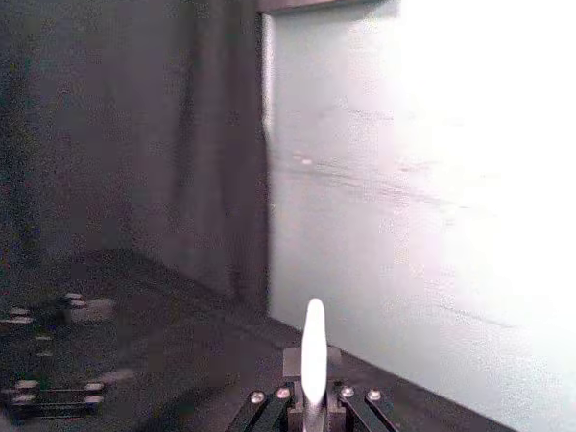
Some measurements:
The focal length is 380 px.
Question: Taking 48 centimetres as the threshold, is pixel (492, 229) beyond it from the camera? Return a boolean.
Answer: True

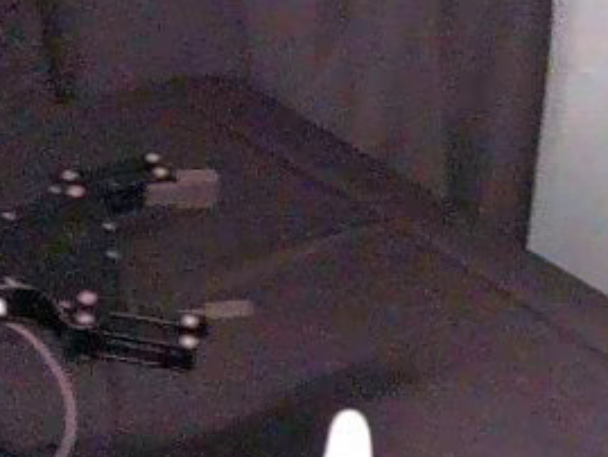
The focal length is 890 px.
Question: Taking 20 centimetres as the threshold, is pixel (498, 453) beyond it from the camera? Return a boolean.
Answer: True

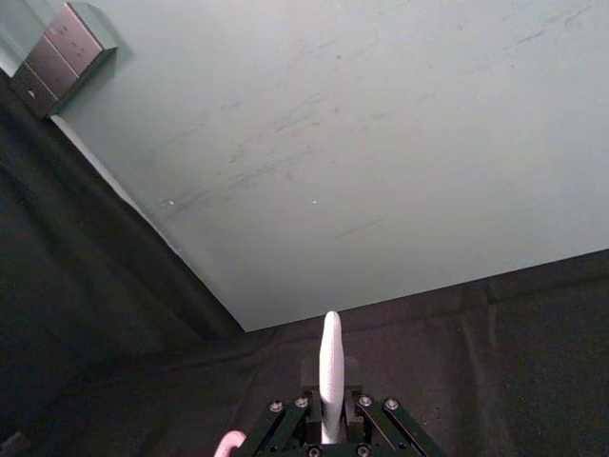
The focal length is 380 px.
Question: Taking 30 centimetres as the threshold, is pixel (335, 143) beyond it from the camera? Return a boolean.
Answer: True

